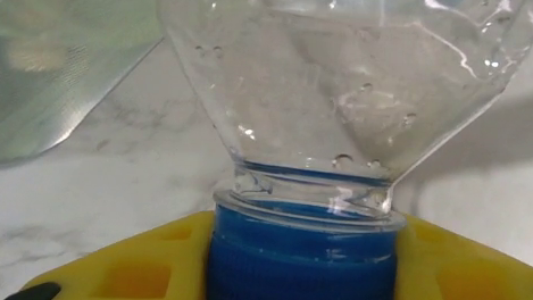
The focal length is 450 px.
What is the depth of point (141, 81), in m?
0.523
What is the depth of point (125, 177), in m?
0.444
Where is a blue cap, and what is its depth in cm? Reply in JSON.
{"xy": [304, 278], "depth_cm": 6.3}
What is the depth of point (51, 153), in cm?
40.6
